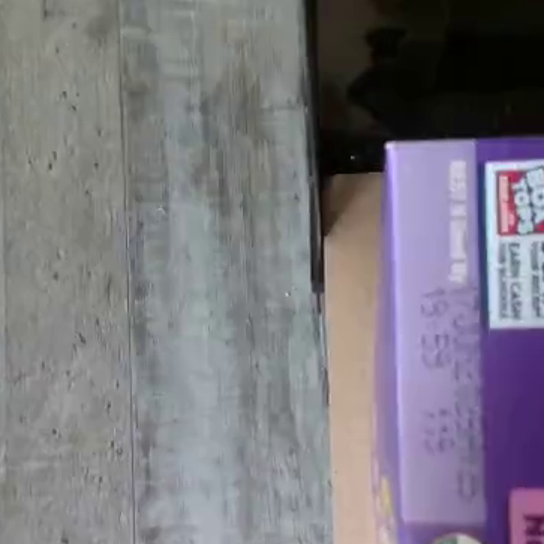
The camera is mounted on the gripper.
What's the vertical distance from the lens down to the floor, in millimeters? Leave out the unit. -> 405
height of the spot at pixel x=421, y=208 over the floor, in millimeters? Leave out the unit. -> 274
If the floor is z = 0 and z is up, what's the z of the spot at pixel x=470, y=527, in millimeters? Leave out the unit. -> 274
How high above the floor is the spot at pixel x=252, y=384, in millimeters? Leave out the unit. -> 0
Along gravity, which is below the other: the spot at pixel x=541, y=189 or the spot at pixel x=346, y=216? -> spot at pixel x=346, y=216
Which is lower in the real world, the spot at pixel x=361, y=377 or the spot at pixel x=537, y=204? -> spot at pixel x=361, y=377
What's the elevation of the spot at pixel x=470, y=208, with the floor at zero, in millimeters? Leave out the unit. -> 275
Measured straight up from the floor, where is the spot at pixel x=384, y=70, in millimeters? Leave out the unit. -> 146
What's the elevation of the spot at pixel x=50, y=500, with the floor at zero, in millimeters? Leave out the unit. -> 0
